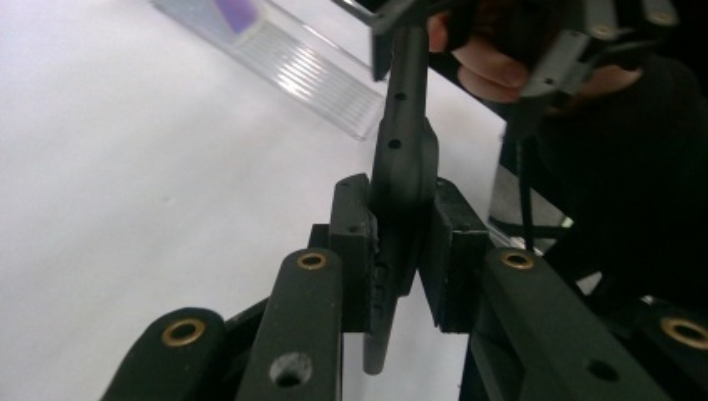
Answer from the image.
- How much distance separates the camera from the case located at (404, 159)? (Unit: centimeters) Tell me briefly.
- Around 8.7 centimeters.
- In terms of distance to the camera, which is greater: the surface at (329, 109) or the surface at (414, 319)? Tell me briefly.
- The surface at (329, 109).
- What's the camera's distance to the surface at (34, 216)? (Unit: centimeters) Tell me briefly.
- 20.7 centimeters.
